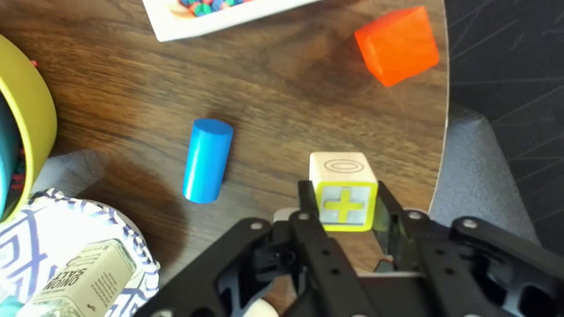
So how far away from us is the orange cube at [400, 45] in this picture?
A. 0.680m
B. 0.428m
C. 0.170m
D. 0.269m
C. 0.170m
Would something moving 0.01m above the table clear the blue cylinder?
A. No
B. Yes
A. No
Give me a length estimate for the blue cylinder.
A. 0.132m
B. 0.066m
B. 0.066m
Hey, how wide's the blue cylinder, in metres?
0.029m
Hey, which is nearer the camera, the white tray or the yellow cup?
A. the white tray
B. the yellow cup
A. the white tray
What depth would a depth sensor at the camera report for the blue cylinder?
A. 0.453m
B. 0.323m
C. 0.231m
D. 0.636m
C. 0.231m
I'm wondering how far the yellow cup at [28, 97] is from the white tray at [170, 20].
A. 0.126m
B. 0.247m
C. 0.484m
A. 0.126m
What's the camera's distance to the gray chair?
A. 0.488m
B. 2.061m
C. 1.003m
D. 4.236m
C. 1.003m
